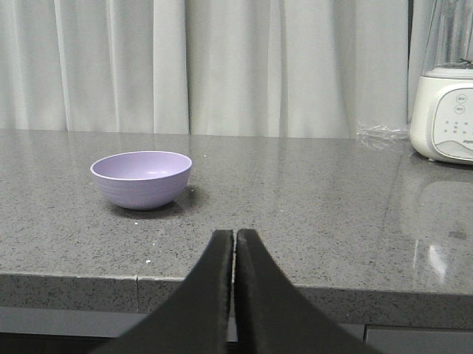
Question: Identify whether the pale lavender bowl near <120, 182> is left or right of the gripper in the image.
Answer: left

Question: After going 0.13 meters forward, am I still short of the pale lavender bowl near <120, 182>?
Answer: yes

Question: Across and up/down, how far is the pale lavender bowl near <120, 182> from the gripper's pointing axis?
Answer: 0.135 meters left, 0.107 meters down

